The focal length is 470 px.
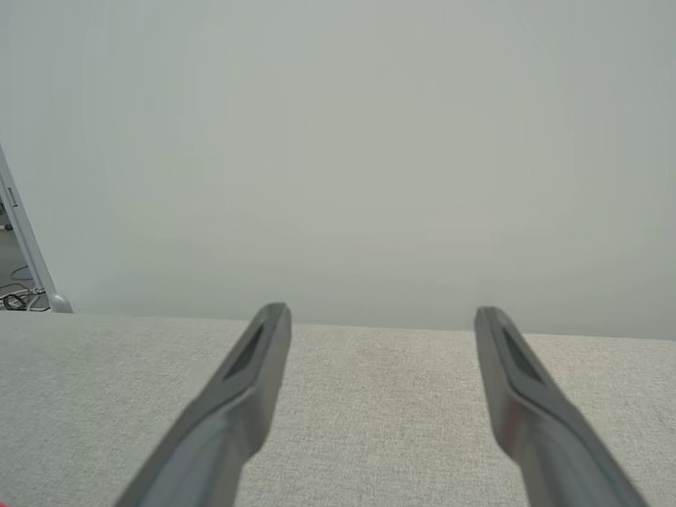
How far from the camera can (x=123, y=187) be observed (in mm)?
783

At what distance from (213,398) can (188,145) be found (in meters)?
0.688

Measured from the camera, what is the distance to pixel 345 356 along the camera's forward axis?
1.462ft

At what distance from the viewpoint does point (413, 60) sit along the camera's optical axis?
1.853 ft

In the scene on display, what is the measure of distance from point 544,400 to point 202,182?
710 mm

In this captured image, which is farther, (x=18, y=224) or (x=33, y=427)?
(x=18, y=224)

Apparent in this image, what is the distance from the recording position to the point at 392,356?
0.440 metres

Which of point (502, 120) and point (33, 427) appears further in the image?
point (502, 120)

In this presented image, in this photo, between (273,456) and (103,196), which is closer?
(273,456)

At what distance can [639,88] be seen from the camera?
19.62 inches

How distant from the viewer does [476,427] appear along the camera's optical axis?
1.113 ft

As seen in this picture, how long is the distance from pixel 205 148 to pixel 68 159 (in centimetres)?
26.6

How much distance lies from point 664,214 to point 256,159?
0.541 m

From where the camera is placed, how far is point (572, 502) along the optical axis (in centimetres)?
6.2

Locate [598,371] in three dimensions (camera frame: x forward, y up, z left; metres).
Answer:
(0.398, -0.107, -0.234)

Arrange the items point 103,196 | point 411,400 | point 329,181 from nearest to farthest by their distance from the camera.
point 411,400, point 329,181, point 103,196

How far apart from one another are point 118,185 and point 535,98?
0.644m

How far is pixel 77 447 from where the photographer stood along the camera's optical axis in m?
0.352

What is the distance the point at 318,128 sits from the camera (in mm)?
638

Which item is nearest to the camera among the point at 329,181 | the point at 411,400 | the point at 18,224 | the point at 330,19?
the point at 411,400

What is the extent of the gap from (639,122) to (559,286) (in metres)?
0.225

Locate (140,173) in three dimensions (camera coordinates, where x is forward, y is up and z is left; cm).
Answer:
(76.2, 12.6, 31.2)

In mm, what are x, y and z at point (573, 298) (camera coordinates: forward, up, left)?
(616, -63, -323)
